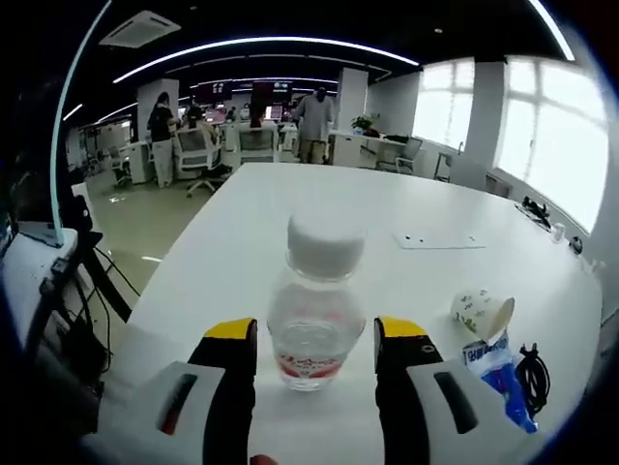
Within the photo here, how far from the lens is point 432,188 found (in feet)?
2.616

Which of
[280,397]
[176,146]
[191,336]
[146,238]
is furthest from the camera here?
[176,146]

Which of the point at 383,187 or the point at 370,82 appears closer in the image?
the point at 383,187

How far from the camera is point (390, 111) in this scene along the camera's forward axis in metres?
4.769

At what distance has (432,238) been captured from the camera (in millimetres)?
419

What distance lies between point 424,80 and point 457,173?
358.9 cm

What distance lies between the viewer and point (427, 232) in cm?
44.4

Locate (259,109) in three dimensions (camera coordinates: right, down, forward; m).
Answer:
(-0.560, -1.204, 1.746)

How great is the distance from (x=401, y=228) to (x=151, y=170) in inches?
150.00

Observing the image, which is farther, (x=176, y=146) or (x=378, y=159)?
(x=378, y=159)

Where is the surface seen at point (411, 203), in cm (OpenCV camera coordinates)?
(30.1, -8.2, 58.8)

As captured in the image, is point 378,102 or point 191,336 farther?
point 378,102

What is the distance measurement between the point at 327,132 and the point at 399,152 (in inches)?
52.85

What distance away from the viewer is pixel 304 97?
2.233 m

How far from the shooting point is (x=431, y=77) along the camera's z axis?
9.422 feet

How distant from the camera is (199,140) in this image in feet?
6.298

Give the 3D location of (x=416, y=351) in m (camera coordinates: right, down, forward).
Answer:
(0.041, 0.049, 0.065)

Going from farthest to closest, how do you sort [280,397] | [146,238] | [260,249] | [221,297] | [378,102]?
[378,102], [146,238], [260,249], [221,297], [280,397]

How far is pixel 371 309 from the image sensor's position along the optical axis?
25.2 centimetres

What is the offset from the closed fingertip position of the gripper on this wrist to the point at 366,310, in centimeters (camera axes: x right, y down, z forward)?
(6.9, 5.6, 12.6)

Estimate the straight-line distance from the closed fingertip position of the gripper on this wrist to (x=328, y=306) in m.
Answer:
0.042

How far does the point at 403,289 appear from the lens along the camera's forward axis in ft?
0.937

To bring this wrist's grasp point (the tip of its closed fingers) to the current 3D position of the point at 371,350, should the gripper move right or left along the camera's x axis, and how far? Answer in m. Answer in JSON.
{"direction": "right", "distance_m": 0.067}

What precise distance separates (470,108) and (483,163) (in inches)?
40.70

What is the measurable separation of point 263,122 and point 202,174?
3.898 feet

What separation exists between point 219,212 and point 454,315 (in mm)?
500

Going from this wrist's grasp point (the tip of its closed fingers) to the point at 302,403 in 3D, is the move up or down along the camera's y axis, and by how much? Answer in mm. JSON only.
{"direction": "down", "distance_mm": 115}
